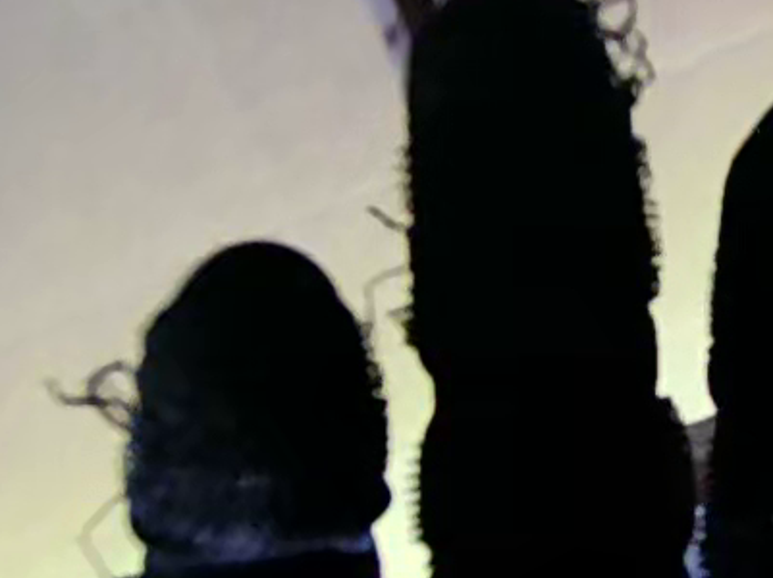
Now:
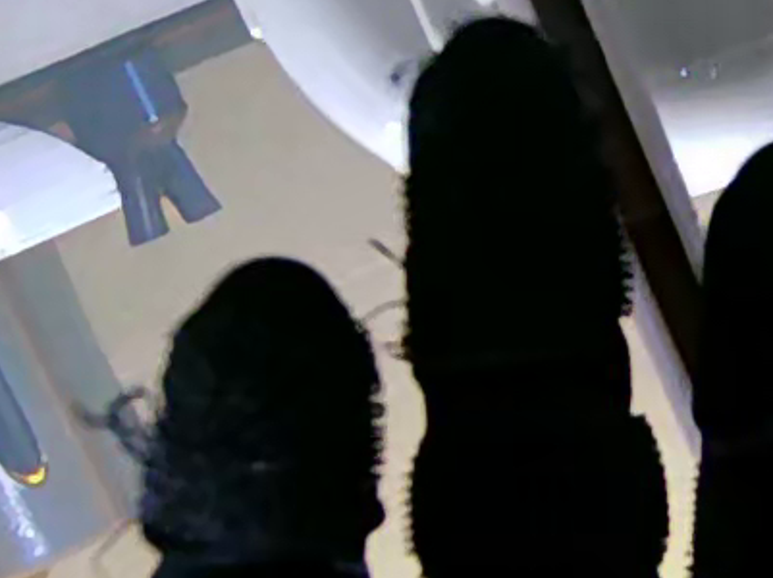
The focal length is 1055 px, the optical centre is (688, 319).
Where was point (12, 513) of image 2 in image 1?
out of view
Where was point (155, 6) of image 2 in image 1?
out of view
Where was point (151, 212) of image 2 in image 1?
out of view
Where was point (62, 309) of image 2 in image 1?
out of view
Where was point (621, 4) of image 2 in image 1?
out of view
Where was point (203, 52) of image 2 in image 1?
out of view
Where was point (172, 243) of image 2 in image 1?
out of view
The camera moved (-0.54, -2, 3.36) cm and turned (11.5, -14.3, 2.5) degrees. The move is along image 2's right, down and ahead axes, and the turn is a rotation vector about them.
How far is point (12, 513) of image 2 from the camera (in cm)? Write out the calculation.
In image 1: out of view, so can't triangulate
Depth: about 31.7 cm
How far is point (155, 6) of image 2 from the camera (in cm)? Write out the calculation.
In image 1: out of view, so can't triangulate
Depth: about 33.3 cm
